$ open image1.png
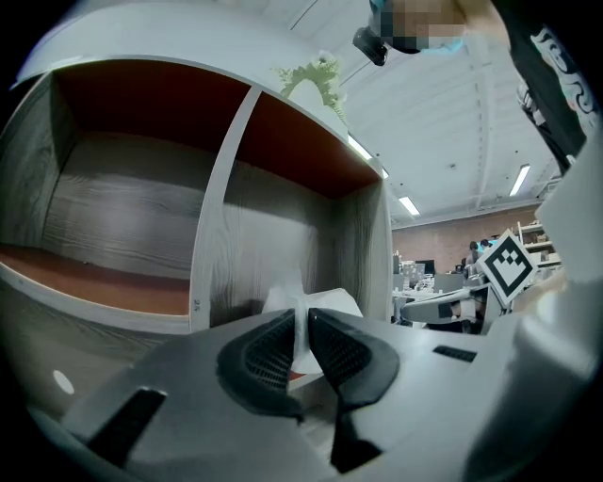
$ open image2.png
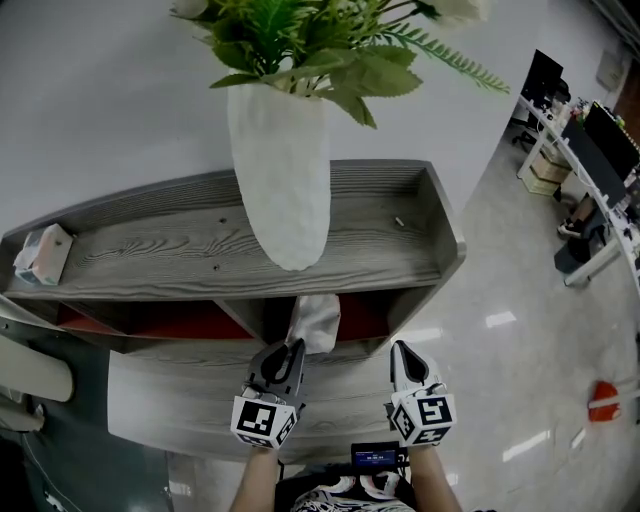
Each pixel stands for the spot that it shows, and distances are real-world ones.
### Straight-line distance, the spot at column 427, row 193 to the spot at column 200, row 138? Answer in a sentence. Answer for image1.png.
The distance is about 4.052 metres.

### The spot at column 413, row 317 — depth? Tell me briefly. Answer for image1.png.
Depth: 0.163 metres.

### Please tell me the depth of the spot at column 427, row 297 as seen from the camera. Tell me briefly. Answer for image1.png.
Estimated at 1.300 metres.

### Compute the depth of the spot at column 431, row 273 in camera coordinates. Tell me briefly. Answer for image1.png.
Depth: 3.008 metres.

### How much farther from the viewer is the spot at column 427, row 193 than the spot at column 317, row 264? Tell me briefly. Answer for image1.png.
Looks like 2.321 metres.

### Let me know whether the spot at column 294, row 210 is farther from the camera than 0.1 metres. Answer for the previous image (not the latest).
yes

